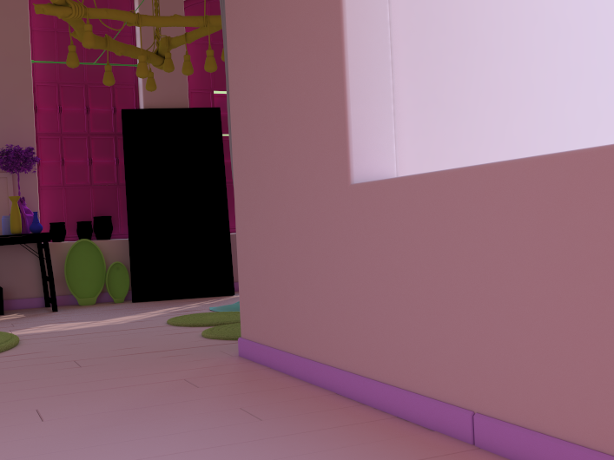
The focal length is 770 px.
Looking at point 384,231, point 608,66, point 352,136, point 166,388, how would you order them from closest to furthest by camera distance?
point 384,231
point 352,136
point 166,388
point 608,66

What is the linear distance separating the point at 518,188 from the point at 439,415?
89 centimetres

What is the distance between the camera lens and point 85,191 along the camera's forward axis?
8.77 meters

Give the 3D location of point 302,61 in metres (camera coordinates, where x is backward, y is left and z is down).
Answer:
(-3.64, 0.02, -0.80)

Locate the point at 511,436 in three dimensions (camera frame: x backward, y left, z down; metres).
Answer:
(-2.40, -0.63, 0.64)

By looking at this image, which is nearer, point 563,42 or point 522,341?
point 522,341

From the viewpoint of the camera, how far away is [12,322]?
693cm

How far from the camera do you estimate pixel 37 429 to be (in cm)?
301

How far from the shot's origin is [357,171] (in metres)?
3.30

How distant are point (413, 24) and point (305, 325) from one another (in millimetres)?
1493

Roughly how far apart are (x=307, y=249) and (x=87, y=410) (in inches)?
48.9

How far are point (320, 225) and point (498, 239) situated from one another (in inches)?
48.4

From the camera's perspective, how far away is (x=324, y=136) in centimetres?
348

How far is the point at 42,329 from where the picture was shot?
6331 mm

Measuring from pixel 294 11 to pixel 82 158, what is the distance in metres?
5.67

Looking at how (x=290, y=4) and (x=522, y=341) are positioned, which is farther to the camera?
(x=290, y=4)

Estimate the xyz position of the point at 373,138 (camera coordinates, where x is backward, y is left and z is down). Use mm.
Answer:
(-3336, -283, -394)

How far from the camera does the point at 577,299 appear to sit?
2.16 metres

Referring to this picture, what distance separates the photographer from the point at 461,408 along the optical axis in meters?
2.64

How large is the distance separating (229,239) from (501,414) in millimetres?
6518

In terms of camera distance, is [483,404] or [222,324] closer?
[483,404]

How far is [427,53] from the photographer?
140 inches

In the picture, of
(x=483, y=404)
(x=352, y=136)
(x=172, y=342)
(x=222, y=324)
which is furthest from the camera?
(x=222, y=324)
